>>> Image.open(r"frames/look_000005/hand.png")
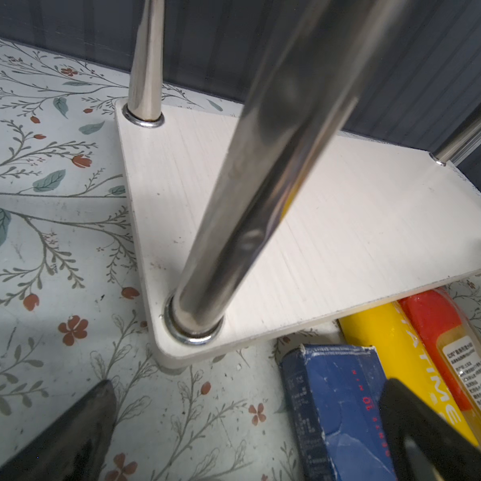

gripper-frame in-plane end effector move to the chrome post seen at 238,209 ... Left 0.002 m / up 0.062 m.
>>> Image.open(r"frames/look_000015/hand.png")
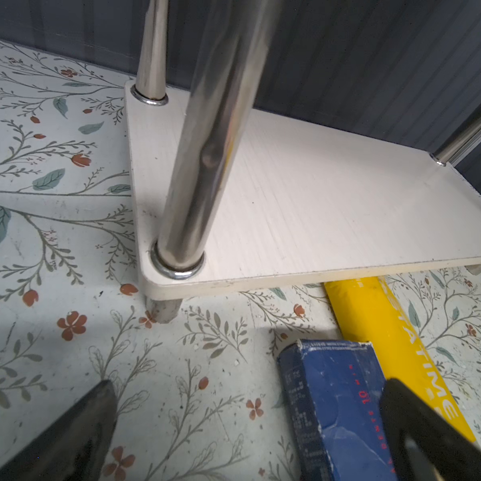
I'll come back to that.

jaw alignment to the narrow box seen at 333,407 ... Right 0.053 m / down 0.072 m.
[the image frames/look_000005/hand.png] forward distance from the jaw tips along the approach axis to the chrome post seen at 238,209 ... 0.007 m.
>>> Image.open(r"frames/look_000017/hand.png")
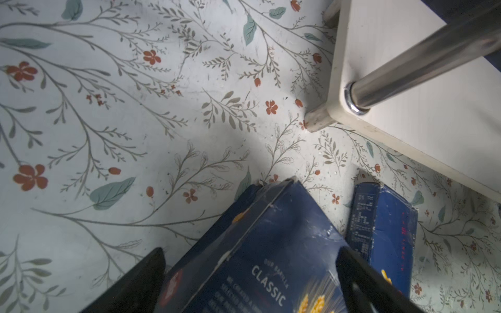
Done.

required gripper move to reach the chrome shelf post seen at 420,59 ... Right 0.107 m / up 0.089 m / forward 0.060 m.
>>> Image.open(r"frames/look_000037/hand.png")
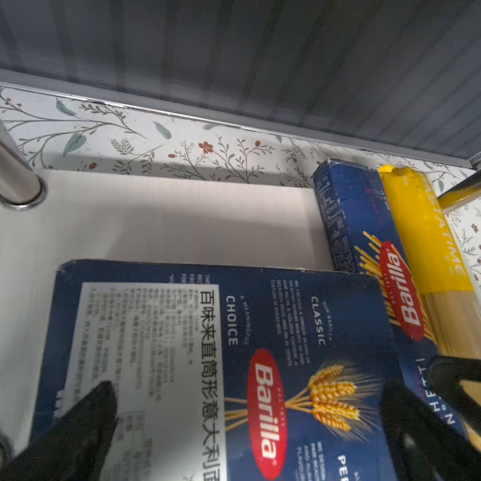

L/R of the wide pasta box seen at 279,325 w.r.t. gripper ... Right.
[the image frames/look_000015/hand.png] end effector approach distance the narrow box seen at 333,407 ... 0.043 m.
